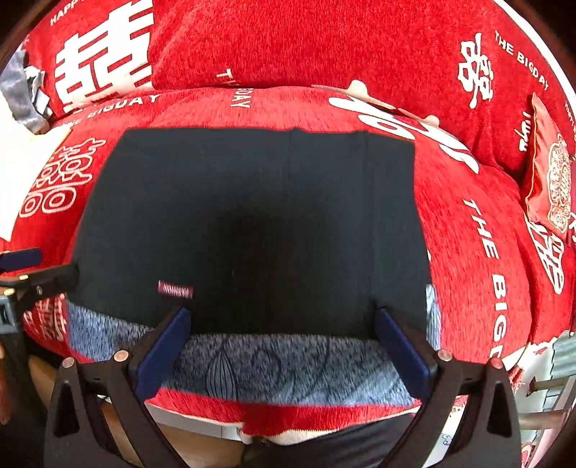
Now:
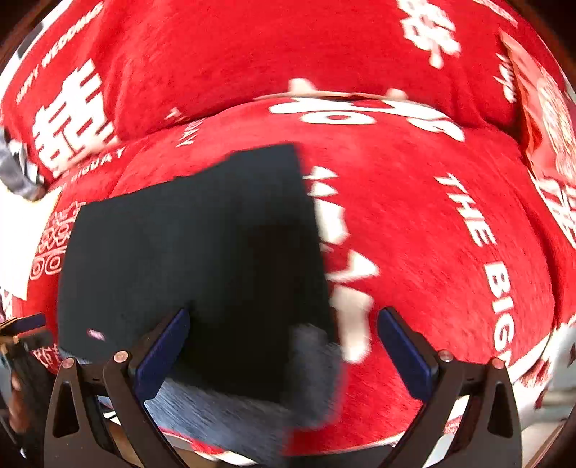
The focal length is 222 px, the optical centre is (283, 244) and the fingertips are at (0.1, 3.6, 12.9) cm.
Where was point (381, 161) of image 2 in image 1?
[424, 173]
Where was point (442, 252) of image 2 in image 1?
[467, 254]
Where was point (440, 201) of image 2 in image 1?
[465, 217]
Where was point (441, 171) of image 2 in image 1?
[465, 194]
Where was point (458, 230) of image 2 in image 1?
[477, 242]
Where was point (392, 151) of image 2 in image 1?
[432, 168]
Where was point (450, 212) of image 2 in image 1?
[472, 227]
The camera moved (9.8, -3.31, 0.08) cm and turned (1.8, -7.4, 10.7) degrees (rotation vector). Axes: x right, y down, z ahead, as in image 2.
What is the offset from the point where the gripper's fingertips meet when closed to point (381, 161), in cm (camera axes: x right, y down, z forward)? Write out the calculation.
Same point in image 1: (424, 173)
Lens distortion: too large to triangulate
Depth by eye ≈ 24.0 cm
Right of the camera ≈ 12.0 cm
Down from the camera ≈ -10.3 cm
From the fingertips = (right, down, depth) − fingertips = (12.0, -10.3, 24.0) − (0.1, 3.6, 12.9) = (11.9, -13.9, 11.1) cm
Between the fingers? no
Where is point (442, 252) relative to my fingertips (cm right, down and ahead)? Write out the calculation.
Same point in image 1: (467, 254)
Lens distortion: too large to triangulate
Depth by eye ≈ 17.1 cm
Right of the camera ≈ 15.1 cm
Down from the camera ≈ 0.7 cm
From the fingertips = (right, down, depth) − fingertips = (15.1, 0.7, 17.1) − (0.1, 3.6, 12.9) = (15.0, -2.9, 4.2) cm
Between the fingers? no
